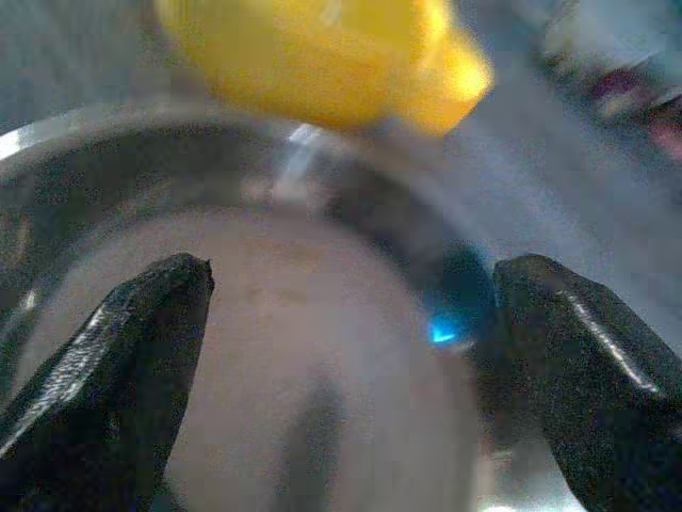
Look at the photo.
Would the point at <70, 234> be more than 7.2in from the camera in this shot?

No

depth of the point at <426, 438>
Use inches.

5.5in

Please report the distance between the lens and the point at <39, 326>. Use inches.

4.4in

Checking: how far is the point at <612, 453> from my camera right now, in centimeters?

6.2cm

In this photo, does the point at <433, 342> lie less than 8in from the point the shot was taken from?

Yes

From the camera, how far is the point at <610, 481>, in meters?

0.062m

